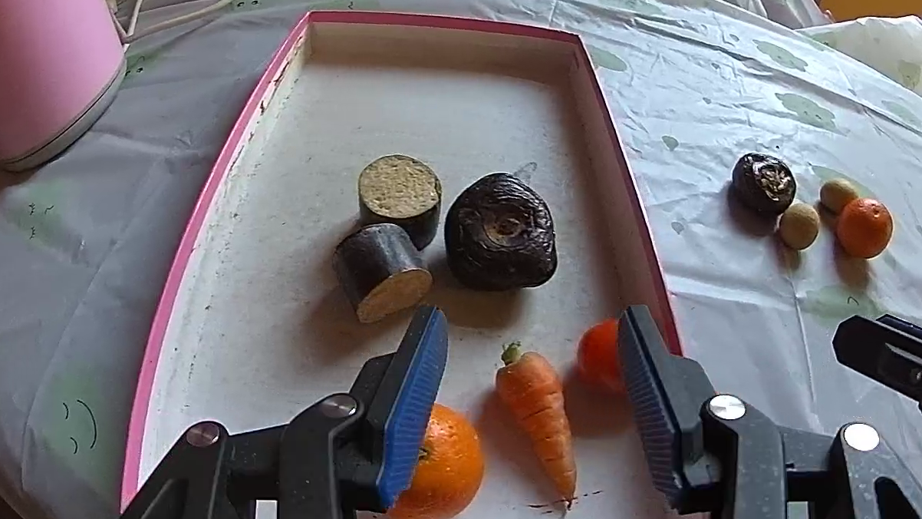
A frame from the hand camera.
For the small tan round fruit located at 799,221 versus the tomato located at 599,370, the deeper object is the small tan round fruit.
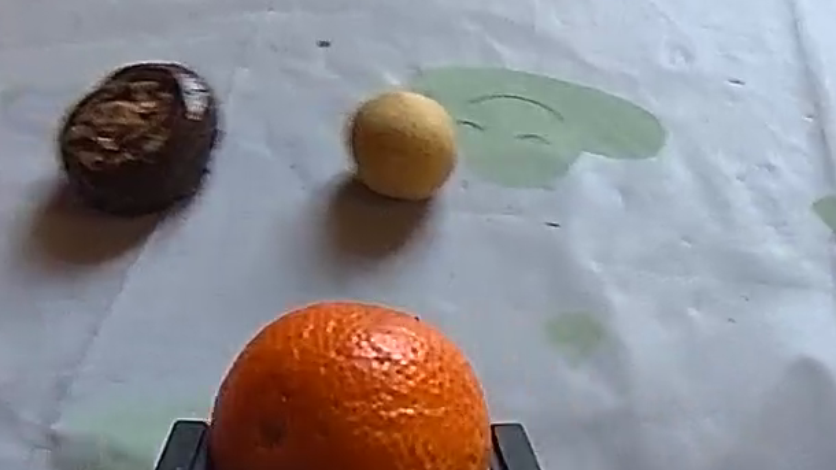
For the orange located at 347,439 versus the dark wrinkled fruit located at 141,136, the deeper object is the dark wrinkled fruit.
